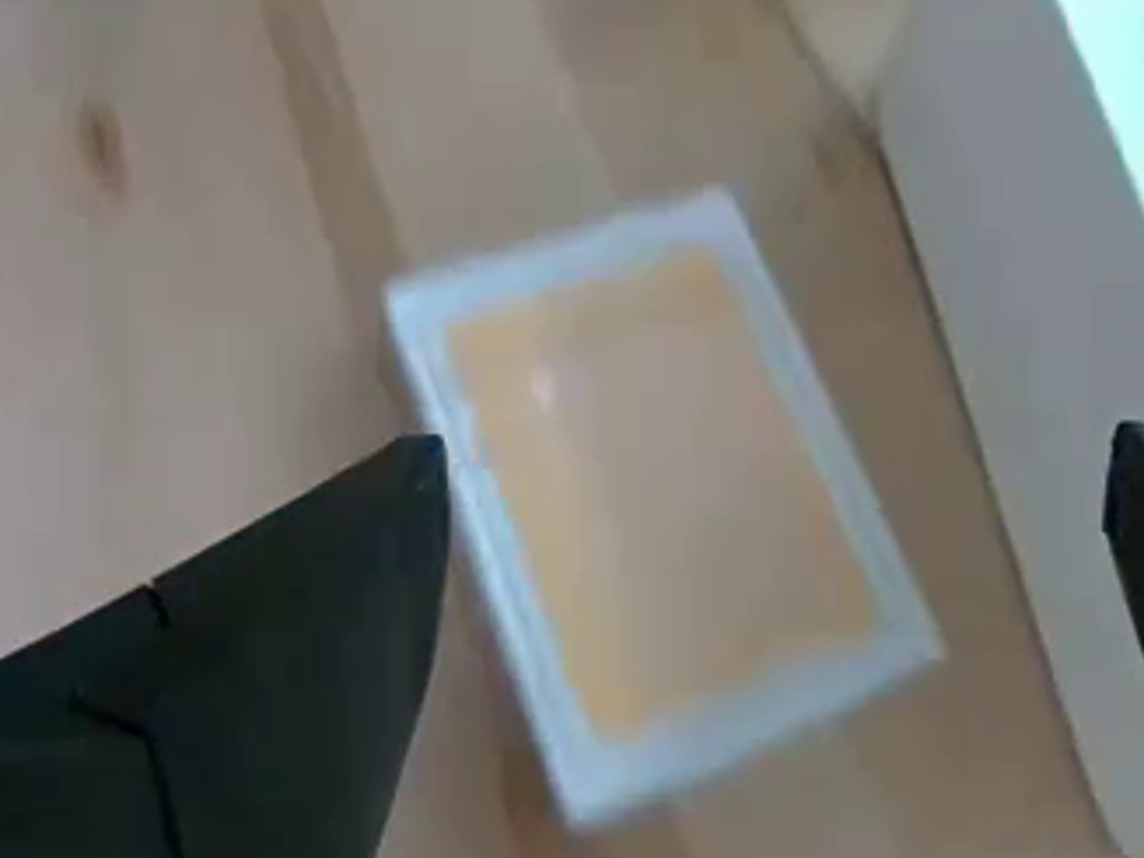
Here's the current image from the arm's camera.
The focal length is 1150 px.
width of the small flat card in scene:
6.7 centimetres.
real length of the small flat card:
9.4 centimetres.
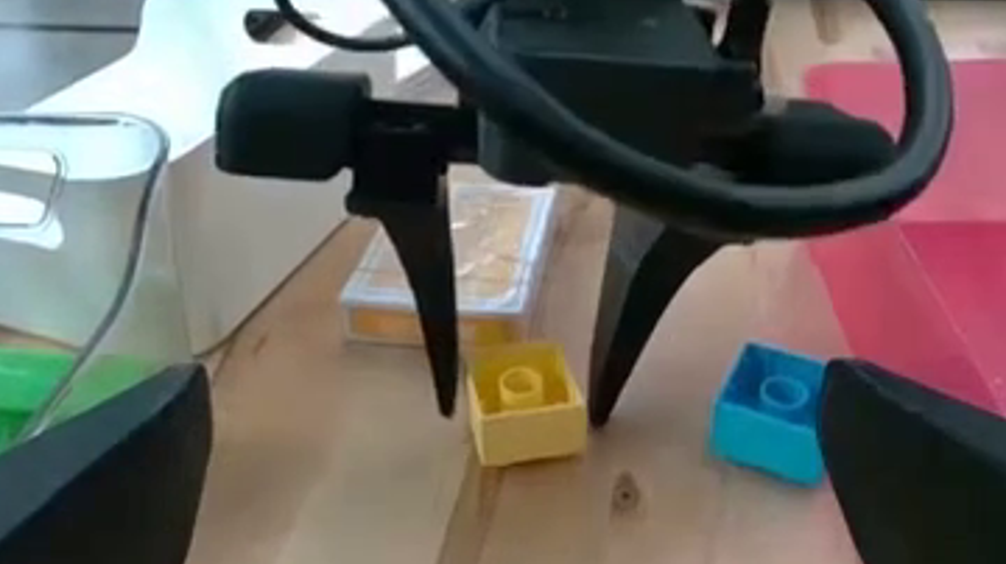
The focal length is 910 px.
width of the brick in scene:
3.2 centimetres.
